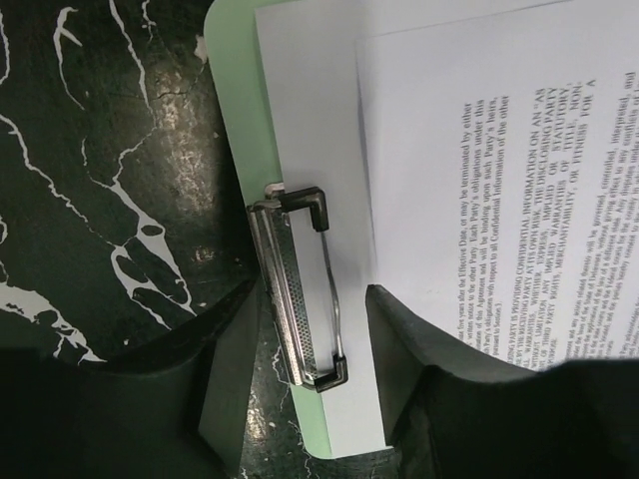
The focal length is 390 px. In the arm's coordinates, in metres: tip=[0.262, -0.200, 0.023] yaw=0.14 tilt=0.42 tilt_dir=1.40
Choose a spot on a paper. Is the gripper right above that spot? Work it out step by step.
Paper: pixel (502, 134)
Where the gripper would land: (313, 282)
Gap right in the picture ≈ 0.067 m
Gap up in the picture ≈ 0.059 m
Picture right, in the arm's axes = (cos(yaw), sin(yaw)) = (cos(0.14), sin(0.14)) = (0.990, 0.140)
Picture up, in the arm's axes = (-sin(yaw), cos(yaw)) = (-0.140, 0.990)
Move = gap right * picture right + gap up * picture up = 0.067 * (0.990, 0.140) + 0.059 * (-0.140, 0.990) = (0.058, 0.068) m
Target = tip + move = (0.262, -0.200) + (0.058, 0.068) = (0.320, -0.132) m
Distance to move = sqrt(0.058^2 + 0.068^2) = 0.089 m
Lined up (within 0.02 m)? 0.089 >= 0.02, so no
